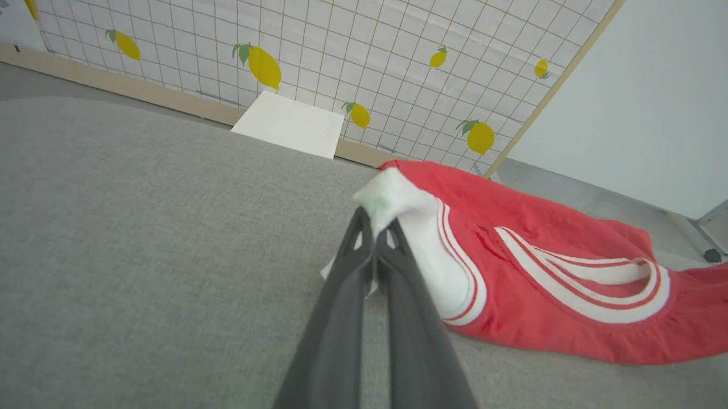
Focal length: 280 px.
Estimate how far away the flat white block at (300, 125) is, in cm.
64.5
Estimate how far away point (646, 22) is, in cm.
69.1
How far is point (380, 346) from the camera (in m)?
0.15
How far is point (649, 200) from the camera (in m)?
1.12
